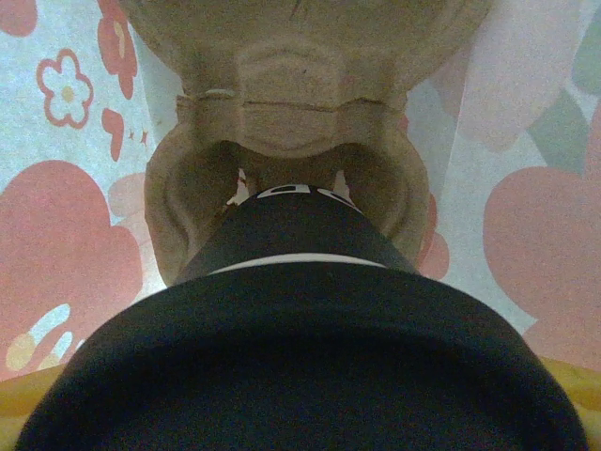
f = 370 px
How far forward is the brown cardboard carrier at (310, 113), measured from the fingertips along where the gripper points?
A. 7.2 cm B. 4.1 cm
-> A.
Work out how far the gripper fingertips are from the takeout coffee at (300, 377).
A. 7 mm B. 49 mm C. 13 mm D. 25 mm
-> B.
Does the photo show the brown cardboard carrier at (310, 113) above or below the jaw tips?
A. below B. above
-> B.
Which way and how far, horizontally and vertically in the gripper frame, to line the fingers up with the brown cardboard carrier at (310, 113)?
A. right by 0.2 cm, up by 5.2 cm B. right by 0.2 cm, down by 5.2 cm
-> A.
